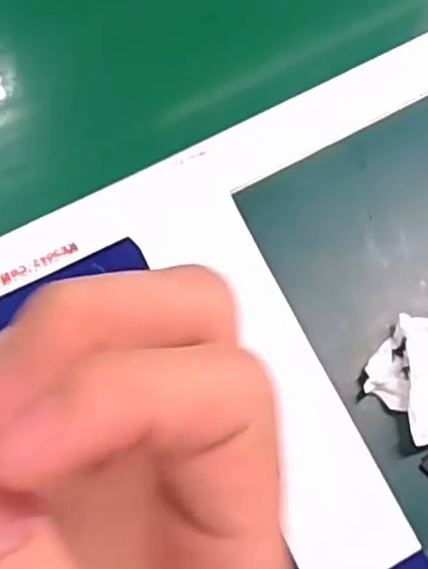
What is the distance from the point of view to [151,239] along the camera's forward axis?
0.40 metres

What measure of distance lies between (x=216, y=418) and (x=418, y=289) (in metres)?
0.33

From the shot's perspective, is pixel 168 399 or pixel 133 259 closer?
pixel 168 399

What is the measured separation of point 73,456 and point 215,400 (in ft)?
0.08

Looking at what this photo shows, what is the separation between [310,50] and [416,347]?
0.81 metres

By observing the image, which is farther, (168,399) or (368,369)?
(368,369)

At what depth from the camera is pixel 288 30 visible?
3.426 feet

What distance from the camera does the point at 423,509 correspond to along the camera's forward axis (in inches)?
14.24

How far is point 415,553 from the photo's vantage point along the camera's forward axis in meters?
0.35

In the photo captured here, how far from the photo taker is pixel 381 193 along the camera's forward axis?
425 millimetres

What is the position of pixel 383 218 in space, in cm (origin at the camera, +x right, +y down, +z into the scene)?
(10.7, -4.2, 42.3)

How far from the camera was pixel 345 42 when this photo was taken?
110.5cm

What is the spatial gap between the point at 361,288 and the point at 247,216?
81 millimetres

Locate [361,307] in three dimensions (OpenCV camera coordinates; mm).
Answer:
(87, 13, 402)

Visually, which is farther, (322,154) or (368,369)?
(322,154)

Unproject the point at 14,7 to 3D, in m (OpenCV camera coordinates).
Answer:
(-0.302, -0.420, 1.045)

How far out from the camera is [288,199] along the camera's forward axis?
1.372 feet

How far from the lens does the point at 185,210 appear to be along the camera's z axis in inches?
15.91

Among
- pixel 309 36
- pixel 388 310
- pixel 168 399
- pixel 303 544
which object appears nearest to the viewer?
pixel 168 399

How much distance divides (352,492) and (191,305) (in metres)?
0.28

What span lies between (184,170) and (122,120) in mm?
670

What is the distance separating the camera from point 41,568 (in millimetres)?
99

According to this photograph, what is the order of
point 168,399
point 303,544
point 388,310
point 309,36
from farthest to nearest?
point 309,36 > point 388,310 > point 303,544 > point 168,399
